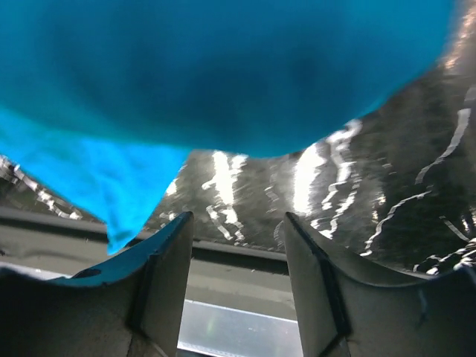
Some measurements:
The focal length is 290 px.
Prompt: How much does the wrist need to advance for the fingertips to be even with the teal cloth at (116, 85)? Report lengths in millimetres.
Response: Roughly 38 millimetres.

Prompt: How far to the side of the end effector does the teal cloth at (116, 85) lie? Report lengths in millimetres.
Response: For the teal cloth at (116, 85): 55 millimetres to the left.

